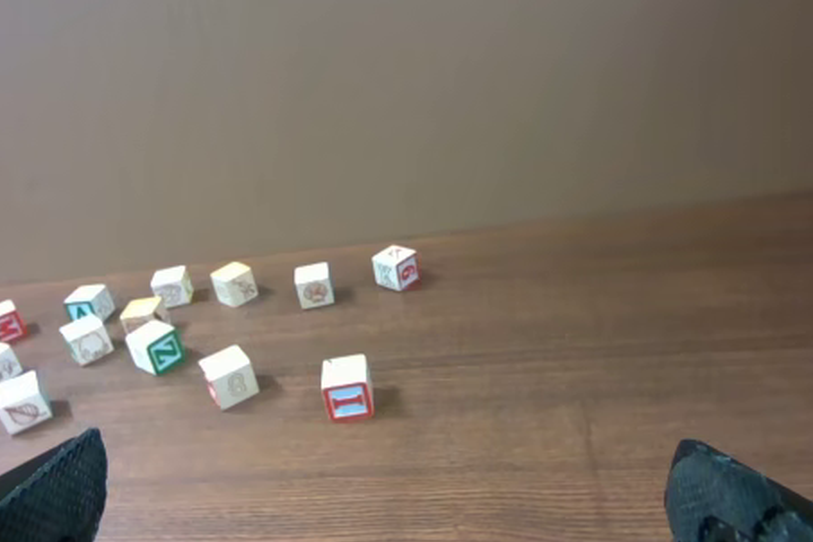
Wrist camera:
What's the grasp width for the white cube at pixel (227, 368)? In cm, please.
I'd estimate 3.1 centimeters.
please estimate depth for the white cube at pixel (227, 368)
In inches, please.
16.1 inches from the camera.
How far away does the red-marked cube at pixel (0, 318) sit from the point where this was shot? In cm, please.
Depth: 55.5 centimeters.
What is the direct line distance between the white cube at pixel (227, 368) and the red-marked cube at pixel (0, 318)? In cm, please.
29.7 centimeters or so.
